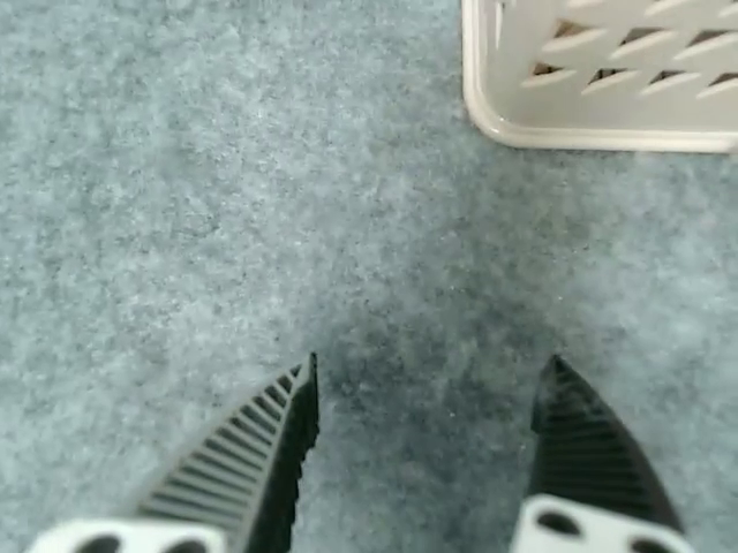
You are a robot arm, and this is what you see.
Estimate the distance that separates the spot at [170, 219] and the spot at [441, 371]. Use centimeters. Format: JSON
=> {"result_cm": 8.9}
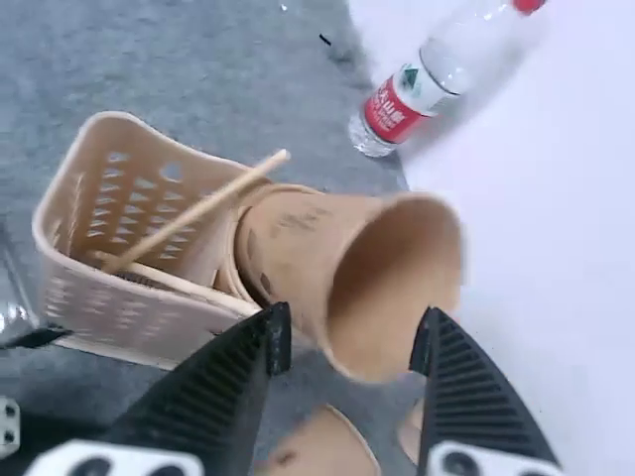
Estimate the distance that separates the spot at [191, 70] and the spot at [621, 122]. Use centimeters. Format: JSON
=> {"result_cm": 40.7}
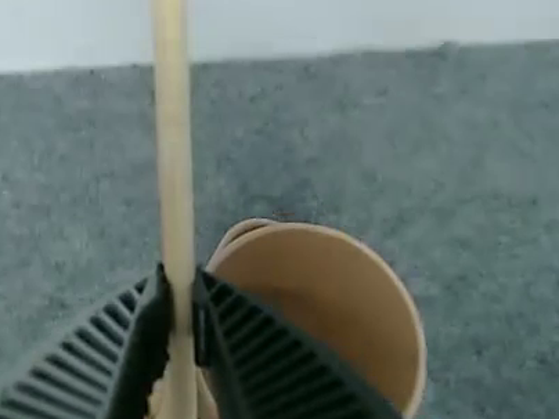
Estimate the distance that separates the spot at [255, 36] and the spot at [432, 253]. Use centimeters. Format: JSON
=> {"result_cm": 18.2}
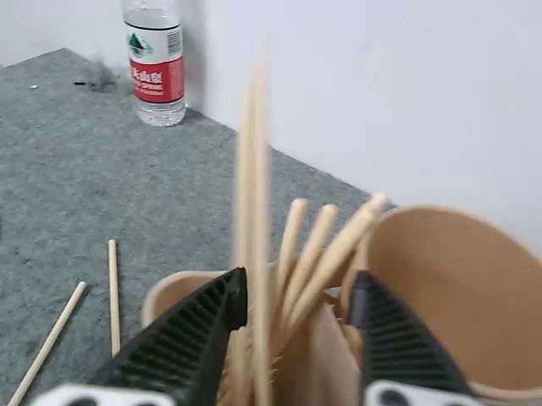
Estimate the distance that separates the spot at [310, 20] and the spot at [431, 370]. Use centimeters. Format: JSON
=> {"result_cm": 37.6}
